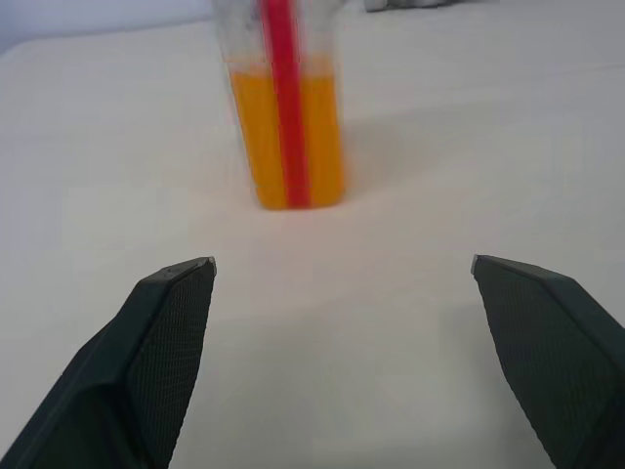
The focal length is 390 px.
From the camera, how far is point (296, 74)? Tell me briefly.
About 14.6 centimeters.
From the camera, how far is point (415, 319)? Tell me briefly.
About 12.0 centimeters.
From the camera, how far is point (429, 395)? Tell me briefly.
About 10.1 centimeters.
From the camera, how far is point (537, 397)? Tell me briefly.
About 7.3 centimeters.
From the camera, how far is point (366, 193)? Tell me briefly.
About 18.4 centimeters.
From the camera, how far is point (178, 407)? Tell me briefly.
About 7.3 centimeters.
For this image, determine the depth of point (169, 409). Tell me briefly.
It's 6.9 centimeters away.
